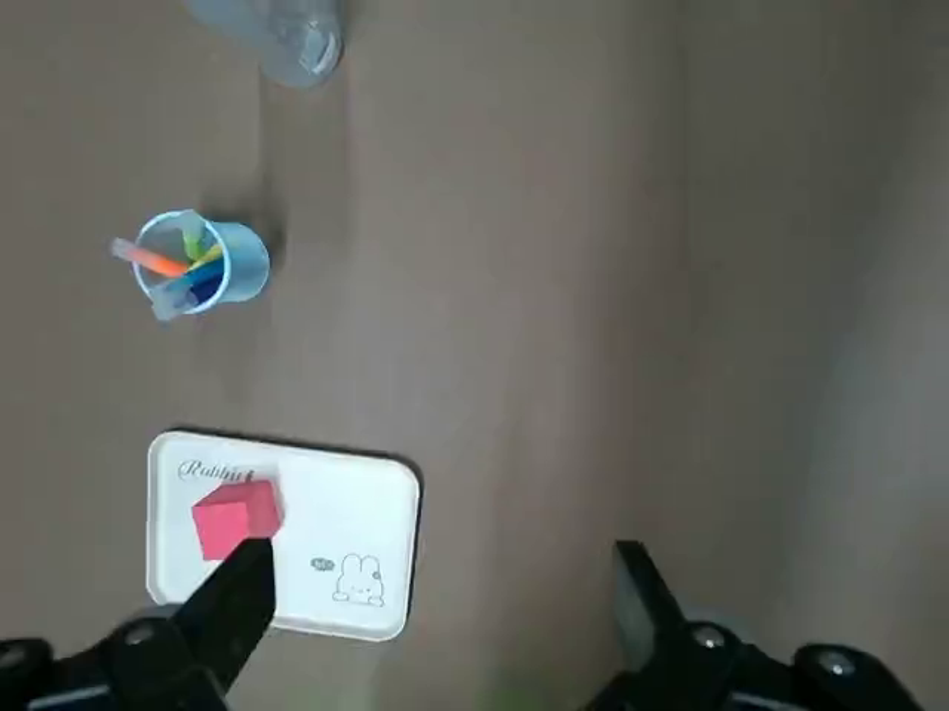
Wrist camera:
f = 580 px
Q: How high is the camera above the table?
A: 23.4 inches
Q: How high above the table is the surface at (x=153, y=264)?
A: 3.8 inches
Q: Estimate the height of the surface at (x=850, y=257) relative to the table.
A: 0.0 inches
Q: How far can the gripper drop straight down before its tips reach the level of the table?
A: 17.8 inches
